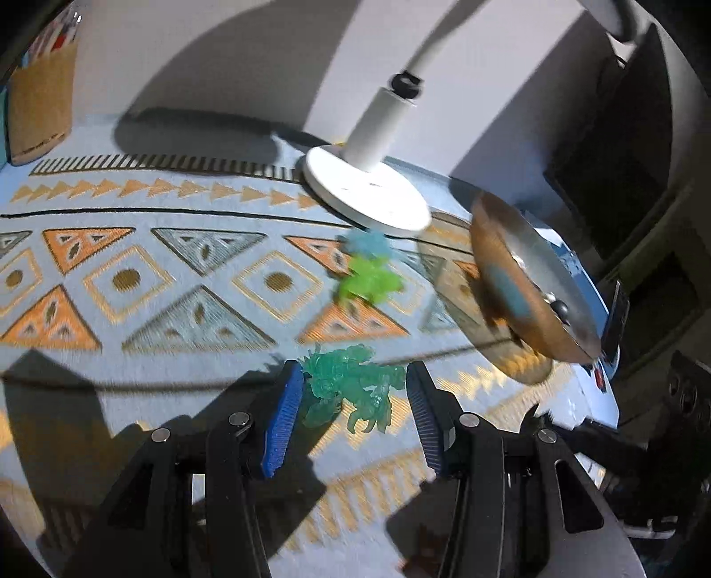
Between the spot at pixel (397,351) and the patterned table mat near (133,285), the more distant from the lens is the spot at pixel (397,351).
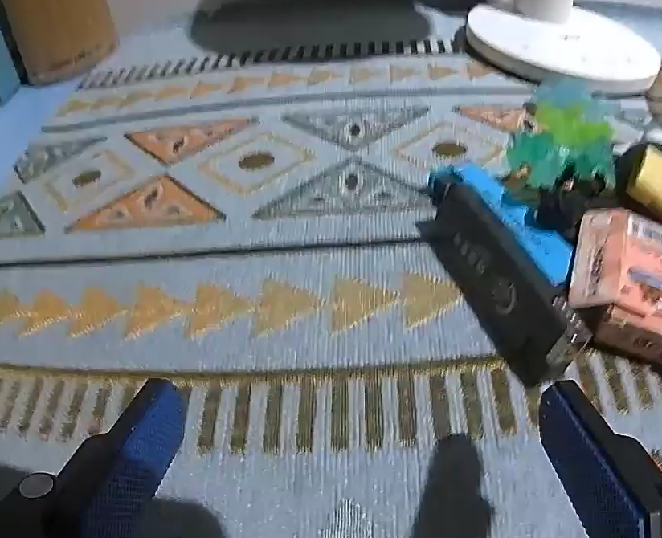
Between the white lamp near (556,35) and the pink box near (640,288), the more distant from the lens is the white lamp.
